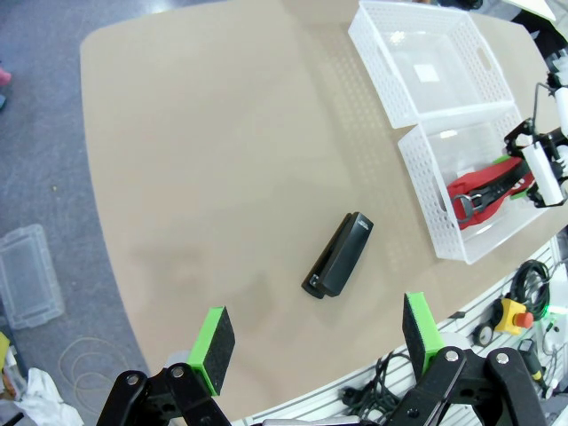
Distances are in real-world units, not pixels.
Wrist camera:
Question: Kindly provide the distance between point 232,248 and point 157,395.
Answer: 0.309 m

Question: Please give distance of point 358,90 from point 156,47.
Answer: 0.317 m

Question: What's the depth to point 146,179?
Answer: 0.376 m

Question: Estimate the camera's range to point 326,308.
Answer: 0.411 m

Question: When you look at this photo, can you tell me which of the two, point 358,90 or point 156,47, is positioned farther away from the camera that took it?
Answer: point 358,90

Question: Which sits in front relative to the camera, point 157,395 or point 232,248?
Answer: point 157,395

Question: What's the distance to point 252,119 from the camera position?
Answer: 0.421 m

